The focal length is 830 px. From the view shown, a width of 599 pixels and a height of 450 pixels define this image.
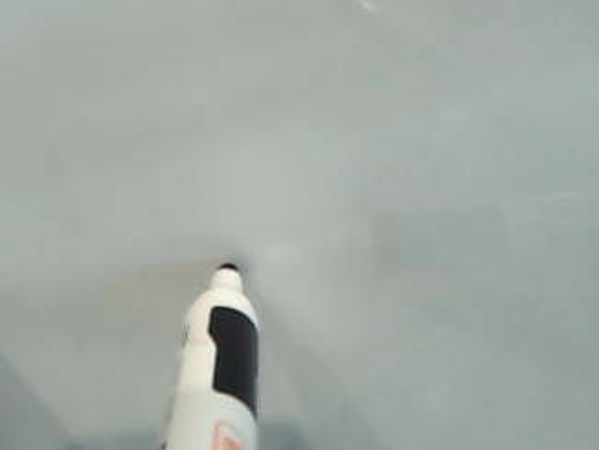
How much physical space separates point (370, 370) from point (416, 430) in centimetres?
1.4

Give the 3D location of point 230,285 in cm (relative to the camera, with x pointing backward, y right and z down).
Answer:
(-16.4, -1.4, 1.2)

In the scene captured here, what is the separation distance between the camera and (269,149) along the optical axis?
0.539 ft

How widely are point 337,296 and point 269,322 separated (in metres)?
0.023

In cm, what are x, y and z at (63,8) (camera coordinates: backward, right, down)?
(-19.5, -5.6, -5.1)

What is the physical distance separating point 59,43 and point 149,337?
3.13 inches

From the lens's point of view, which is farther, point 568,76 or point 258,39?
point 258,39

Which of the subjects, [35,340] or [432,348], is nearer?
[432,348]

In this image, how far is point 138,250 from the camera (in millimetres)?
211

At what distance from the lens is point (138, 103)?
0.189 meters

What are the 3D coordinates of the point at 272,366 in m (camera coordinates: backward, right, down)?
(-0.188, -0.006, 0.032)

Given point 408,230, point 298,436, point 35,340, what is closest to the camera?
point 408,230

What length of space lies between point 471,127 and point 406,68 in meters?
0.014

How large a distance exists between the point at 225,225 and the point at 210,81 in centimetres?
3.2

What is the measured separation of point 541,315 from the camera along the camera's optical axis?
136 mm

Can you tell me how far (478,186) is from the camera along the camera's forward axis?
13.5cm

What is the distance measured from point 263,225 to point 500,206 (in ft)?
0.183

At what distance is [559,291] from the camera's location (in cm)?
13.2

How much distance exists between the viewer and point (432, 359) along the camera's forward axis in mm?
155

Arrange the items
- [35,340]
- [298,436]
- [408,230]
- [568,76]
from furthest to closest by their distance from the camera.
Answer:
[35,340], [298,436], [408,230], [568,76]

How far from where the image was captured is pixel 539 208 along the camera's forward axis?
5.10 inches

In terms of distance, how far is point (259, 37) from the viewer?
156mm
